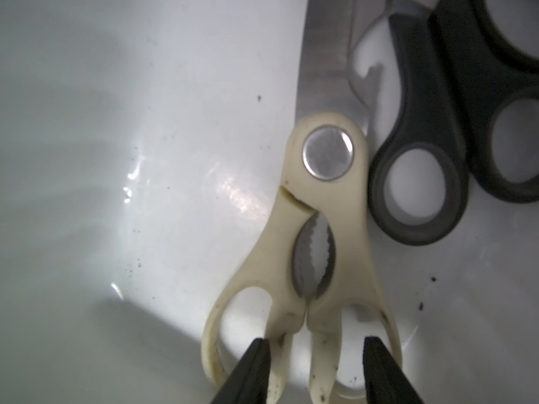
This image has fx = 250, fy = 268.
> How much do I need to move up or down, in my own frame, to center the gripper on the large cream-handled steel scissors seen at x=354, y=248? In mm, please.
40 up
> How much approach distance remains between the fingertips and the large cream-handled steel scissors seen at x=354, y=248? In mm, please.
12
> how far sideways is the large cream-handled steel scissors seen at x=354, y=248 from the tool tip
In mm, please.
13 to the right
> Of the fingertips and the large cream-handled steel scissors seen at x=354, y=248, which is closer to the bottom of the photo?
the fingertips
